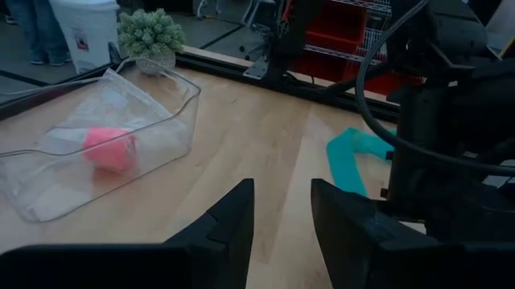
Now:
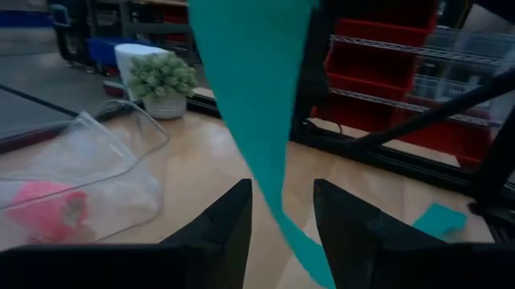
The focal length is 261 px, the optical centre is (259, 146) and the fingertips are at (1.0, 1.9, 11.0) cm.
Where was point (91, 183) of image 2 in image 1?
[141, 128]
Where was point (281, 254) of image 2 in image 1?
[283, 176]
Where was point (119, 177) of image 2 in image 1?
[162, 122]
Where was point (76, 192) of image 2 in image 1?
[131, 136]
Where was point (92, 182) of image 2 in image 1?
[141, 128]
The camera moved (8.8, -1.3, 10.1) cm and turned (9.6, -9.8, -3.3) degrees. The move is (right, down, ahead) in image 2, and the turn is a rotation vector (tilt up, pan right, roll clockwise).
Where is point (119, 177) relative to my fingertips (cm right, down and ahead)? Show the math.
In image 1: (162, 122)
Lens distortion: small
Without the rotation = (162, 122) rotated by (-9.6, 9.8, 3.3) degrees = (211, 162)
Disparity in x = 211 - 119 = 92 px
Pixels from centre = 211 - 259 = -48 px
Depth = (focal length * move right - pixels from centre * move ahead) / disparity = (261 * 8.8 - (-48) * 10.1) / 92 = (2296.8 - (-484.8)) / 92 = 2781.6 / 92 = 30.2 cm
Right of the camera = (x - centre x) * depth / focal length = (119 - 259) * 30.2 / 261 = -16.2 cm
Down from the camera = (y - centre y) * depth / focal length = (177 - 146) * 30.2 / 261 = 3.6 cm
From the fingertips = (right, down, depth) - fingertips = (-16.2, 3.6, 30.2) - (1.0, 1.9, 11.0) = (-17.2, 1.7, 19.2) cm
Between the fingers? no
